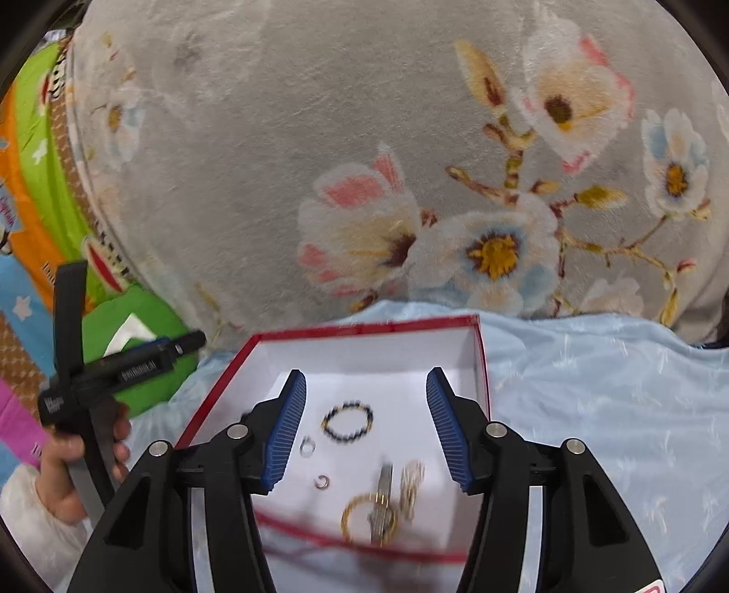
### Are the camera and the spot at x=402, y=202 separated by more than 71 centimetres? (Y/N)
N

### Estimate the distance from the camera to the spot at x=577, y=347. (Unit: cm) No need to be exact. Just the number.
29

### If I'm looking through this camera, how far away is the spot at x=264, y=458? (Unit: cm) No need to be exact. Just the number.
7

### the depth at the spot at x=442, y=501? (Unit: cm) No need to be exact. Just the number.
22

